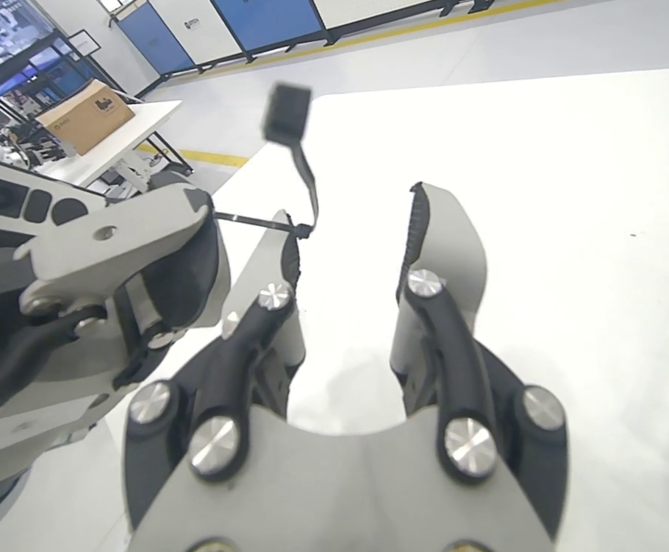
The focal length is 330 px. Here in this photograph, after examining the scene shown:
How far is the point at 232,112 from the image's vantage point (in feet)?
8.719

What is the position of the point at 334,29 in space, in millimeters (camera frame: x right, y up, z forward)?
(-15, 2119, 2468)

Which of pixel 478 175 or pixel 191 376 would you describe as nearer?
pixel 191 376

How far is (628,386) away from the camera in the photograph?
188mm

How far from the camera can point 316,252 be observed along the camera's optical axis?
37.4 centimetres

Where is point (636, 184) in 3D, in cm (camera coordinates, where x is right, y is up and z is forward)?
(24.6, 7.3, 22.9)

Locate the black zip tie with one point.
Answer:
[312, 191]

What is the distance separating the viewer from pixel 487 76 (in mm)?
1408

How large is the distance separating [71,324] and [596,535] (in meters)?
0.244

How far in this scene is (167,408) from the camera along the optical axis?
0.260ft

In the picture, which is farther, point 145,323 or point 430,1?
point 430,1

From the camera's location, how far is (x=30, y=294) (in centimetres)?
10.7

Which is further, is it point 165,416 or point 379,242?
point 379,242

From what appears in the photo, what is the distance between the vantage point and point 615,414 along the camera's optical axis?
18.7 cm

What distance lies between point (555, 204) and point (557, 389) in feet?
0.491

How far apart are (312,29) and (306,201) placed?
3045mm

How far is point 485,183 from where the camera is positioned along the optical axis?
0.305 m

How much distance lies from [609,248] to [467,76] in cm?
169.8
